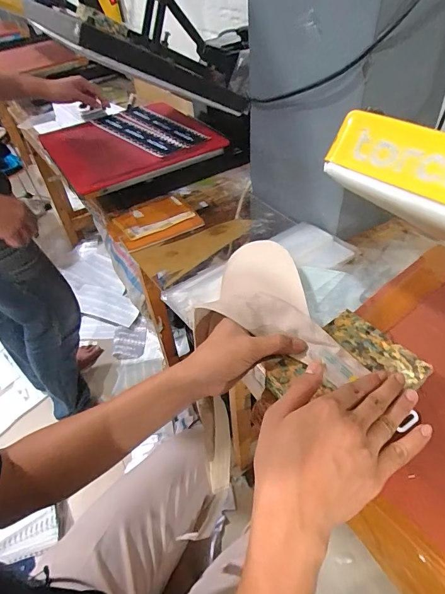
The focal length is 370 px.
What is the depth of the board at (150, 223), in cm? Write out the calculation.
Edges: (111, 237), (192, 208)
Real size ≈ 20.0 cm
Apparent size = √((192 - 111)² + (237 - 208)²) = 86 px
Distance from the camera = focal length × real size / apparent size = 370 × 20.0 / 86 = 86.0 cm
